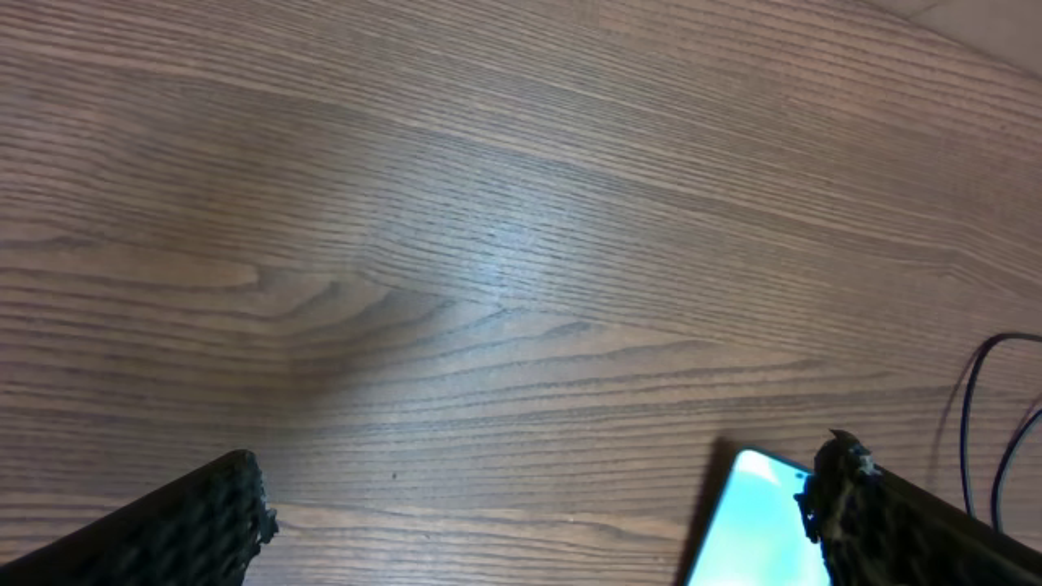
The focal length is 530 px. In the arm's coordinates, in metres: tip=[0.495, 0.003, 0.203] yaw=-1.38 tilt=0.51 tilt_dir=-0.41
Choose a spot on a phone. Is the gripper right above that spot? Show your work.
Phone: pixel (757, 552)
Going straight down, the gripper lands at: (406, 339)
Gap right in the image ≈ 0.235 m
Gap up in the image ≈ -0.153 m
Image right, in the arm's axes = (cos(yaw), sin(yaw)) = (cos(-1.38), sin(-1.38)) = (0.190, -0.982)
Image up, in the arm's axes = (-sin(yaw), cos(yaw)) = (0.982, 0.190)
Move = gap right · image right + gap up · image up = 0.235 · (0.190, -0.982) + (-0.153) · (0.982, 0.190) = (-0.106, -0.260) m
Target = tip + move = (0.495, 0.003) + (-0.106, -0.260) = (0.389, -0.257) m
Distance to move = √((-0.106)² + (-0.260)²) = 0.281 m
Lined up (within 0.02 m)? 0.281 ≥ 0.02, so no
